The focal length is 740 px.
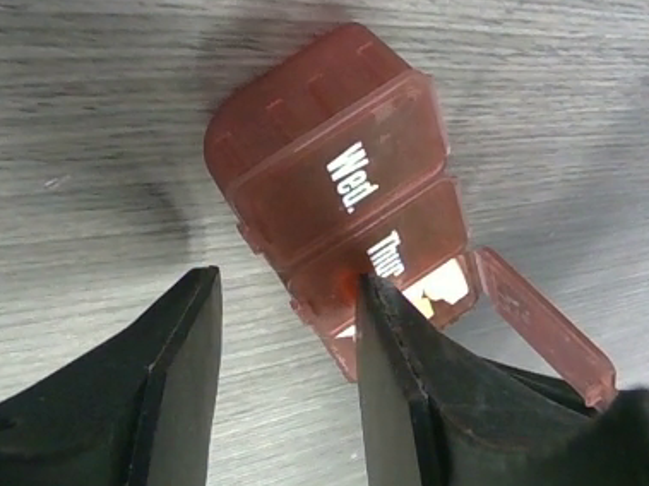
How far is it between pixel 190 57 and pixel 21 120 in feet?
0.096

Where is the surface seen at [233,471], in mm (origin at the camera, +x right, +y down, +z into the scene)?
(-28, 70, 231)

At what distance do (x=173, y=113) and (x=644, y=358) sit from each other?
0.311 meters

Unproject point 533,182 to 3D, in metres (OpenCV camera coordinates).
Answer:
(0.057, -0.017, 0.205)

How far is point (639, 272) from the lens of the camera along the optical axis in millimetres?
290

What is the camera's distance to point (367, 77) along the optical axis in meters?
0.122

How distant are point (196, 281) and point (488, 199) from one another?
97mm

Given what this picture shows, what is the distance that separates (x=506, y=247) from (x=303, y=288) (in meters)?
0.100

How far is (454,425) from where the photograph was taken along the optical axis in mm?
71

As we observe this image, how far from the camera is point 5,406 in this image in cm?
7.8

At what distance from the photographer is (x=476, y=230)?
0.207 meters

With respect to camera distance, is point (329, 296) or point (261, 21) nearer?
point (261, 21)

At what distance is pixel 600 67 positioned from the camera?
184 mm

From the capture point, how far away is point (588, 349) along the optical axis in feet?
0.484

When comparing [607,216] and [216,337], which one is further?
[607,216]

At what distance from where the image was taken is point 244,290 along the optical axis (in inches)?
6.79

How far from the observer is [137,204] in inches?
5.45

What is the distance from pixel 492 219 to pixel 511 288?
0.050 metres

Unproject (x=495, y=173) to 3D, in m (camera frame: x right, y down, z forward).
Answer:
(0.044, -0.018, 0.193)

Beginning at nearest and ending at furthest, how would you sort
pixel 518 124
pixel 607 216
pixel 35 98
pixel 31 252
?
pixel 35 98 < pixel 31 252 < pixel 518 124 < pixel 607 216

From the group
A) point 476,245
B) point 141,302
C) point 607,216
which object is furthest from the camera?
point 607,216

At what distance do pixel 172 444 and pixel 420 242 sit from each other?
0.245ft

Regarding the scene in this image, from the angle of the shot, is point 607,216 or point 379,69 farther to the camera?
point 607,216
